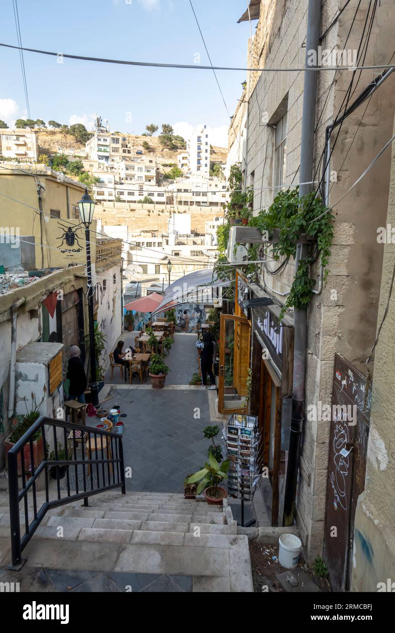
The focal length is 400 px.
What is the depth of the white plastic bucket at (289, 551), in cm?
418.0
